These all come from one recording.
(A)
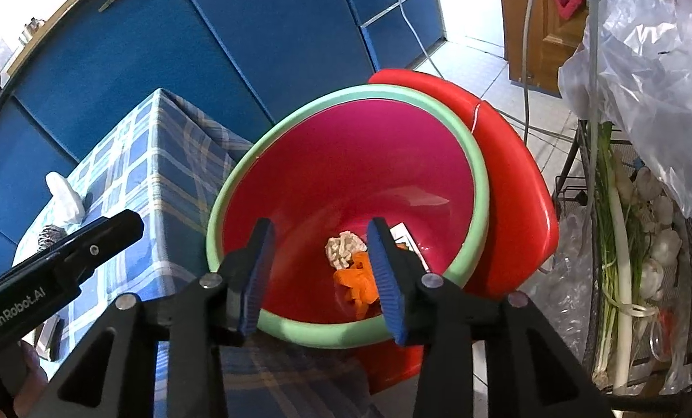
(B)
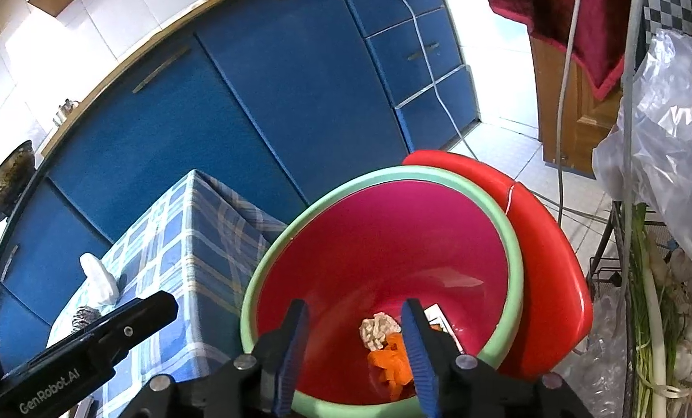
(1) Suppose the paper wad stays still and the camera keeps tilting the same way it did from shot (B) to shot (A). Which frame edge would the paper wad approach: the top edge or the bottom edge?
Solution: the top edge
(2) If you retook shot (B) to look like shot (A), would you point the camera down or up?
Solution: down
